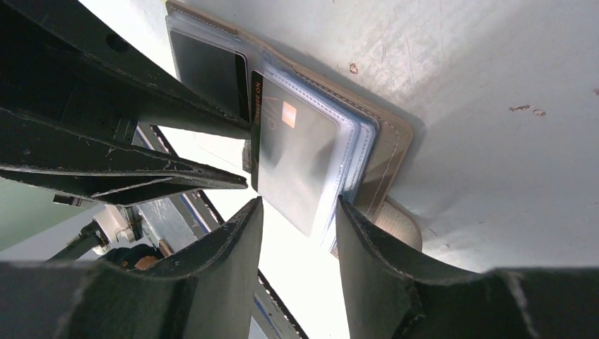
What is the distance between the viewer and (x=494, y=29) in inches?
3.13

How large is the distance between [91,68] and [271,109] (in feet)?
0.266

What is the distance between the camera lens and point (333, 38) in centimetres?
11.7

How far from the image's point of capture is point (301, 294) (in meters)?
0.267

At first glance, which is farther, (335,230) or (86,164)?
(335,230)

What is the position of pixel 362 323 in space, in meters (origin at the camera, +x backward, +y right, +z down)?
(-0.087, 0.017, 0.044)

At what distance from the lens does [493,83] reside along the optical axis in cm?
8.6

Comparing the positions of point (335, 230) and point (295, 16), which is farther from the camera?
point (335, 230)

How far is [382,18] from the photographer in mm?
99

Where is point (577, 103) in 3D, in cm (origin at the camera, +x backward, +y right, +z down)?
(-7.5, 6.8, -1.6)

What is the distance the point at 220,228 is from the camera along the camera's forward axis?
0.337 ft

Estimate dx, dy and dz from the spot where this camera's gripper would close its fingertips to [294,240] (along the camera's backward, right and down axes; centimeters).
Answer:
(-7.6, -0.4, 3.5)

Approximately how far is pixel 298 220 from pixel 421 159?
8.6cm

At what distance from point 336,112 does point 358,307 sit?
70mm

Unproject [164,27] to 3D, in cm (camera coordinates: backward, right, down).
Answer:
(-21.2, -9.6, -9.9)

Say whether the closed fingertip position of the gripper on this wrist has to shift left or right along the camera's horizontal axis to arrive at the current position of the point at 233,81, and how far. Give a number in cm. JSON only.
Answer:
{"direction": "left", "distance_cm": 3.5}

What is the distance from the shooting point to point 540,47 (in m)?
0.075

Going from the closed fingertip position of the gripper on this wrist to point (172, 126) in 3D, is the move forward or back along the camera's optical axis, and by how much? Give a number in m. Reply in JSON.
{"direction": "forward", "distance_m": 0.035}

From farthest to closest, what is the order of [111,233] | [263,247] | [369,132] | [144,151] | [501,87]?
1. [111,233]
2. [263,247]
3. [144,151]
4. [369,132]
5. [501,87]

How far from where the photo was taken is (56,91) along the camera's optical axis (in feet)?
0.448

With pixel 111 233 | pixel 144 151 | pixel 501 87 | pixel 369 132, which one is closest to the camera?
pixel 501 87

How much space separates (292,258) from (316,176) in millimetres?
118

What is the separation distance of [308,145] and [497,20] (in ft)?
0.274

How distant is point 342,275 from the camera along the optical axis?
12.5cm

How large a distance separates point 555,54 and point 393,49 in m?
0.044

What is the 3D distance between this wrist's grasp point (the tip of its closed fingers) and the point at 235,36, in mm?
91
